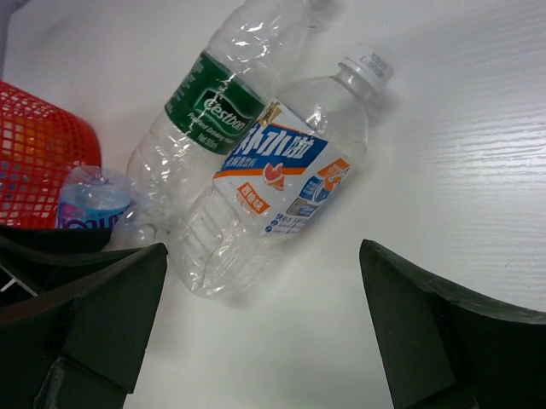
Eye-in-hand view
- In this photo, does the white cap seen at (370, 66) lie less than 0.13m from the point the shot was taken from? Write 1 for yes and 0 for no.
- 0
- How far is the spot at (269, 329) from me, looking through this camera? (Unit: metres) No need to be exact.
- 0.26m
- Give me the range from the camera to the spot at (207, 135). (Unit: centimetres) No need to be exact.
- 26cm
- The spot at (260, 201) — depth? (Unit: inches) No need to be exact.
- 8in
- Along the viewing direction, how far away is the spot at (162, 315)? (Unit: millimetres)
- 326mm
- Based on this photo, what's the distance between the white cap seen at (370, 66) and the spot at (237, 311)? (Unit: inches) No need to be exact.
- 8in
